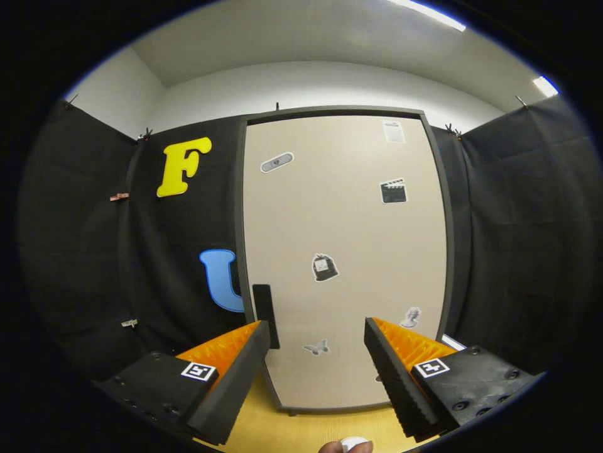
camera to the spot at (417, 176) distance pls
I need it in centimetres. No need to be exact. Along the camera's viewing axis, the spot at (417, 176) is 29 cm out.
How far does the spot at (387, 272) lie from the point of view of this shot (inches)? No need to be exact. From where the picture was taken, the spot at (387, 272) is about 12 in away.
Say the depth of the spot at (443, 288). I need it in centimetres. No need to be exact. The spot at (443, 288) sits 28 cm from the camera.
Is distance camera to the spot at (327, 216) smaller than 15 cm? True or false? False.
